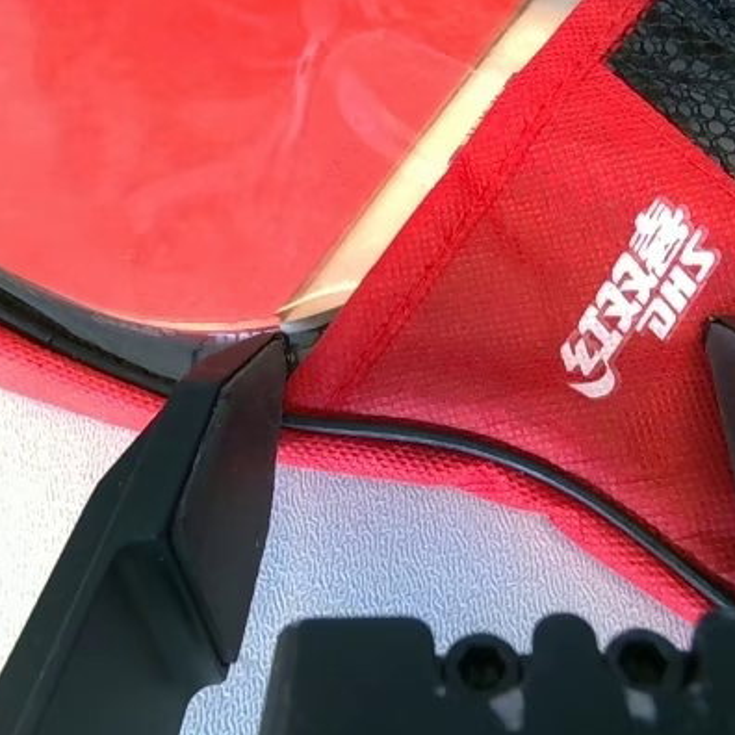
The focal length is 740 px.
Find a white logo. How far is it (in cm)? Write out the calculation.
Location: (665, 257)
Edges: (584, 395), (689, 219)
Size in pixels = √((689 − 584)² + (395 − 219)²) = 205 px
Physical size ≈ 3.6 cm
Depth = focal length × physical size / size in pixels = 740 × 3.6 / 205 = 13.0 cm
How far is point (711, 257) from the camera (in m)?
0.125
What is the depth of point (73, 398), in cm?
13.0
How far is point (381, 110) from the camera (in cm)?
14.7
